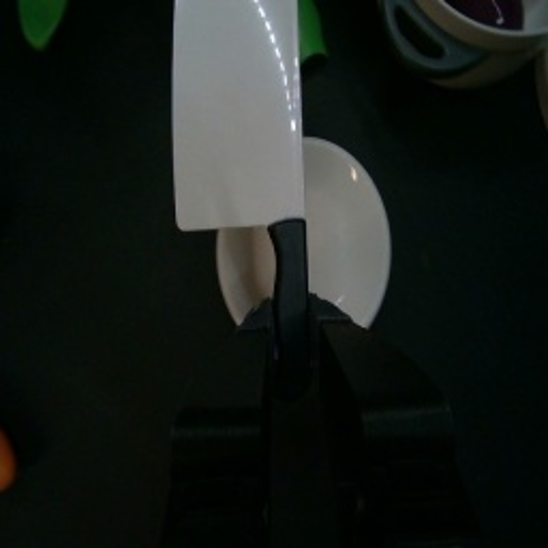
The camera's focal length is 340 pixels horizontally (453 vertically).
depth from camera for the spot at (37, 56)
9.2 inches or so.
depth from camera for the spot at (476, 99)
8.5 inches or so.
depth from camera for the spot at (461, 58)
6.7 inches or so.
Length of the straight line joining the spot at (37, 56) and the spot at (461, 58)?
I'd say 10.7 inches.
